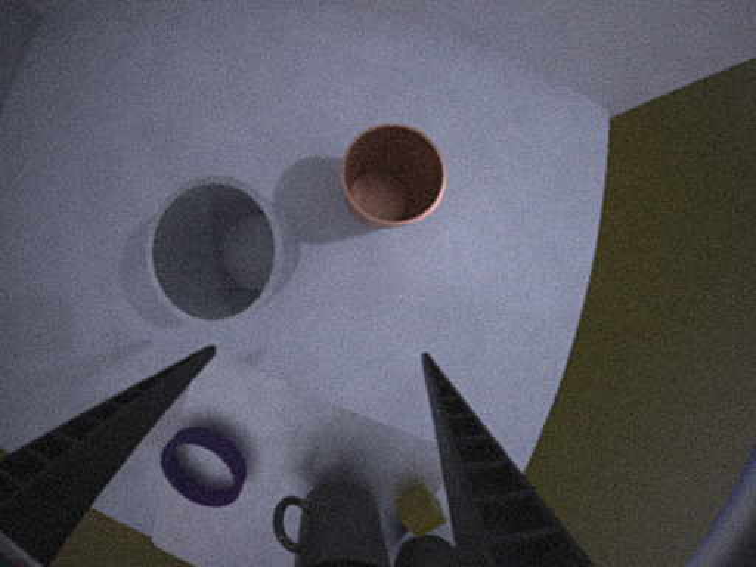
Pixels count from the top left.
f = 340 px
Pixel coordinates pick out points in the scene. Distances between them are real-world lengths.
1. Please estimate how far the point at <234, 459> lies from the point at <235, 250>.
around 0.20 metres
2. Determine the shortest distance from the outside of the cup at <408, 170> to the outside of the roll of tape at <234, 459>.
around 0.25 metres
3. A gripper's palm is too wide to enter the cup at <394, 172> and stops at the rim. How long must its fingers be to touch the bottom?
around 0.10 metres
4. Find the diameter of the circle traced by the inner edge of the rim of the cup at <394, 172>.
around 0.06 metres
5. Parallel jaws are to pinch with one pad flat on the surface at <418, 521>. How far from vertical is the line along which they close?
around 1°
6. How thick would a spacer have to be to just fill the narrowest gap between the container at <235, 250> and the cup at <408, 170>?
around 0.04 metres
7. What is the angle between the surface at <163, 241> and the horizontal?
around 90°
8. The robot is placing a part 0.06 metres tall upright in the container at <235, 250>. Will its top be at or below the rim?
yes
